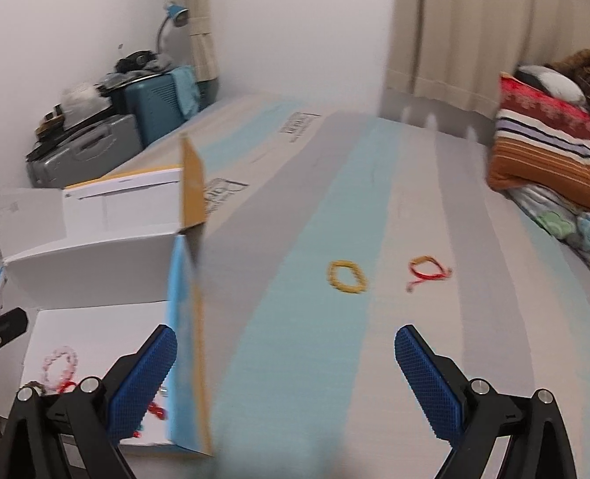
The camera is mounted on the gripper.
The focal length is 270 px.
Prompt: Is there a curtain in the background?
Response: Yes, there is a beige curtain in the background.

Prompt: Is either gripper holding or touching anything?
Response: No, neither gripper appears to be holding or touching anything.

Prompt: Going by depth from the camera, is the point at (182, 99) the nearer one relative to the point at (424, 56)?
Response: no

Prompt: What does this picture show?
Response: Two dark robot grippers with blue pads are over a striped bed-like surface with bracelets on it, beside an open box that holds more bracelets.

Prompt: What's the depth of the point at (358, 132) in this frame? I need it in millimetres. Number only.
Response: 939

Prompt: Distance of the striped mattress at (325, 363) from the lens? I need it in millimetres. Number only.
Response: 299

